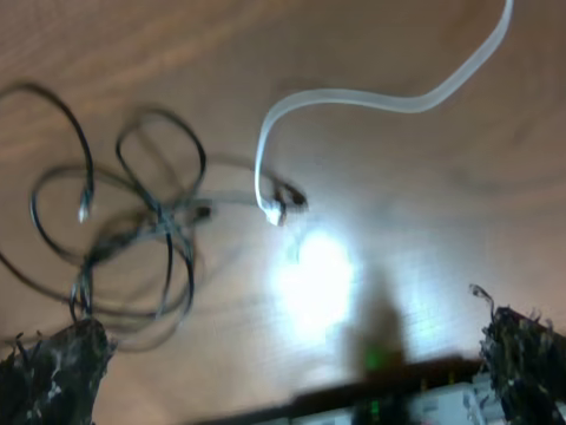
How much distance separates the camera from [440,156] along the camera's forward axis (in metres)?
0.331

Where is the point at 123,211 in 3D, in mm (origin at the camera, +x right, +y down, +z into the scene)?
(-169, -1, 403)

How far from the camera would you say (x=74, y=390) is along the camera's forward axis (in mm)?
84

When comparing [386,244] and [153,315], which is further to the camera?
[153,315]

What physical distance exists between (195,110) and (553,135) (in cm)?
30.8

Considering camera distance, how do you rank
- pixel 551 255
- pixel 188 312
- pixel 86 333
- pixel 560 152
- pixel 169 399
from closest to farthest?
1. pixel 86 333
2. pixel 560 152
3. pixel 551 255
4. pixel 188 312
5. pixel 169 399

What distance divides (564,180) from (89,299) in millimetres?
503

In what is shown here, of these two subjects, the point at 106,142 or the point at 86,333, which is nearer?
the point at 86,333

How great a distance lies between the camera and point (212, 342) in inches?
17.41

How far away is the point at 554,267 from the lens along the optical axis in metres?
0.345

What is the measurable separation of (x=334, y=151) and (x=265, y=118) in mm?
69

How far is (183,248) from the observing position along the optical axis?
40.6 cm

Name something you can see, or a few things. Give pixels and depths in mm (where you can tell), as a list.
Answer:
- black cables (116, 243)
- white cable (382, 99)
- bright glare (317, 278): 391 mm

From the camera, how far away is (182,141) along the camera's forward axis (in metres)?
0.367

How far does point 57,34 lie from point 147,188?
16.2 cm

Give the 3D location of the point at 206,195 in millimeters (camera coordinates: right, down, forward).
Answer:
(-76, -17, 381)

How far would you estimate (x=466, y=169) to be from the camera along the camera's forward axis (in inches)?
13.02

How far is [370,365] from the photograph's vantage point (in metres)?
0.416
